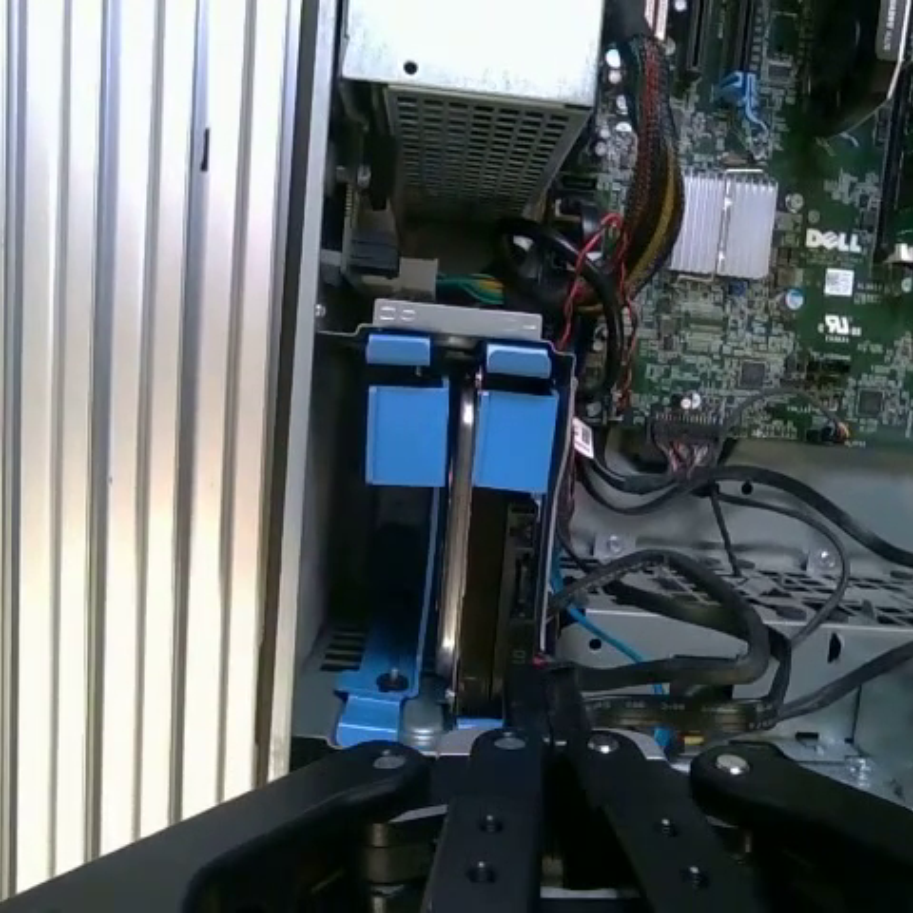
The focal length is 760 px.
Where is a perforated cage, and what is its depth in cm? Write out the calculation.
Pixel: (482, 153)
Edges: (400, 149), (559, 164)
Size in the image = √((559 − 400)² + (164 − 149)²) = 160 px
Physical size ≈ 4.9 cm
Distance = focal length × physical size / size in the image = 760 × 4.9 / 160 = 23.3 cm
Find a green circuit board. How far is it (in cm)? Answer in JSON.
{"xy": [908, 350], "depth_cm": 34.6}
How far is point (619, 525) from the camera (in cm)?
35.4
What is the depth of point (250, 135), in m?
0.336
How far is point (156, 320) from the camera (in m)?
0.336
